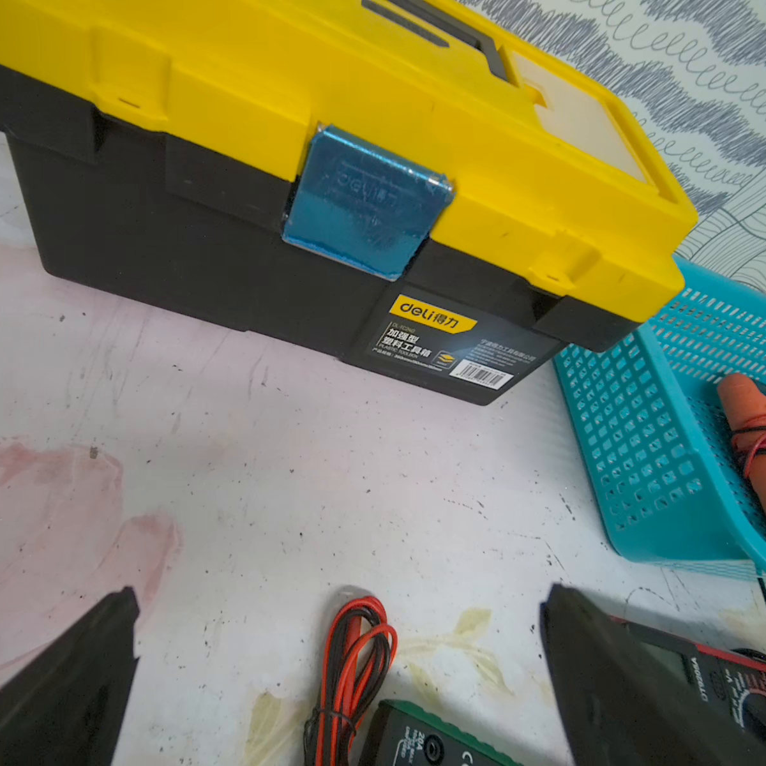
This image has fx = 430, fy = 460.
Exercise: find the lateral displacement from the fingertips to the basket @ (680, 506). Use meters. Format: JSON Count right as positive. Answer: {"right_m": 0.206}
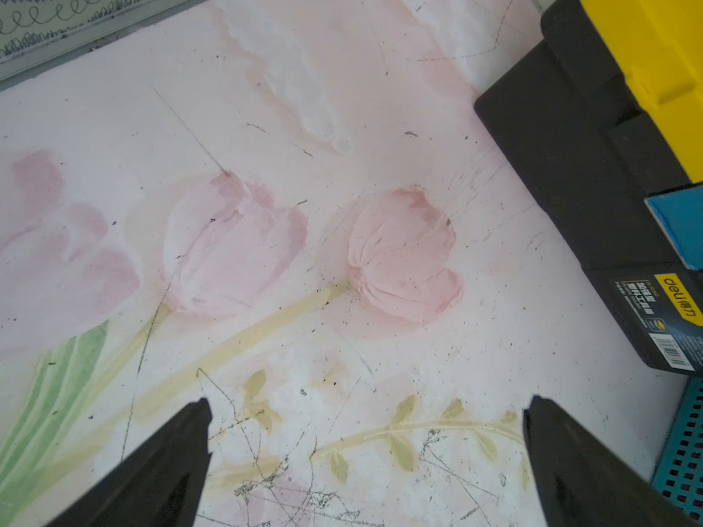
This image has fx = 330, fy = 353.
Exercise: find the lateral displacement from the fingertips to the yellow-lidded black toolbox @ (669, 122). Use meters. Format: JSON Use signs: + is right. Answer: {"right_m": 0.189}
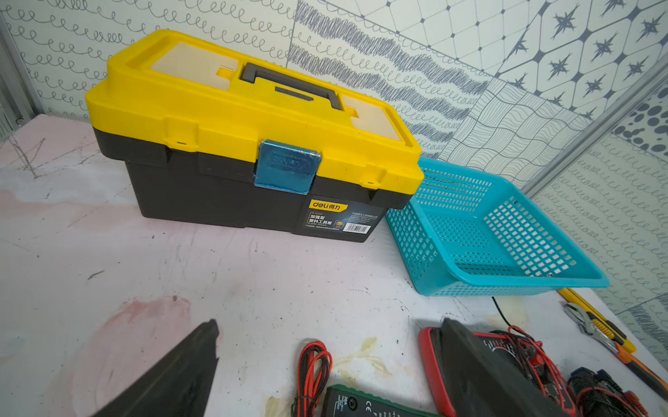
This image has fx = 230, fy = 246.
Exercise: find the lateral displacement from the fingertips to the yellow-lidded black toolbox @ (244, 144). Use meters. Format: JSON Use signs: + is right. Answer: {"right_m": -0.085}
